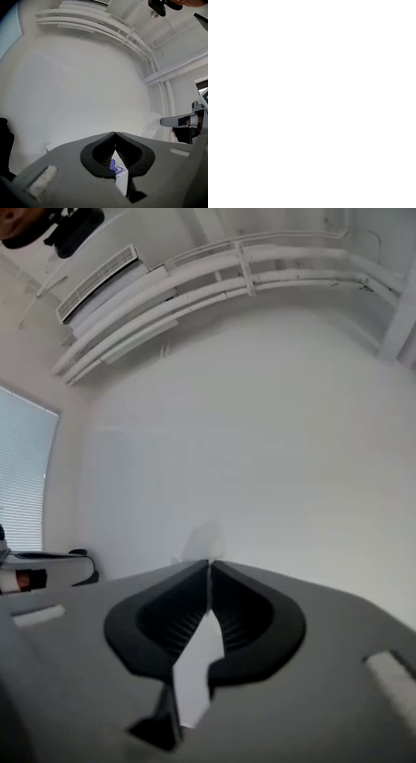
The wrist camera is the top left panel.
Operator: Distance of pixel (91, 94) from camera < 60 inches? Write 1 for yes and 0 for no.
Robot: 1
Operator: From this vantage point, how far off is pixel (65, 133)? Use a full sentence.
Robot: The range from the camera to pixel (65, 133) is 23.0 inches.
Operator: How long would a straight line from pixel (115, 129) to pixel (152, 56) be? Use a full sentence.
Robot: The real-world distance between pixel (115, 129) and pixel (152, 56) is approximately 77.3 inches.
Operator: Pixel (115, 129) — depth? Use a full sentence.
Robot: Pixel (115, 129) appears at a camera distance of 31.2 inches.
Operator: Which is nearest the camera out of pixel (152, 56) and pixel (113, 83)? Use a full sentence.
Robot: Depth-wise, of pixel (152, 56) and pixel (113, 83), the nearer is pixel (113, 83).
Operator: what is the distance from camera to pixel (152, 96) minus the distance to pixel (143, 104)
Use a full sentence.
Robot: Taking pixel (143, 104) as the reference, pixel (152, 96) is farther away by 8.6 inches.
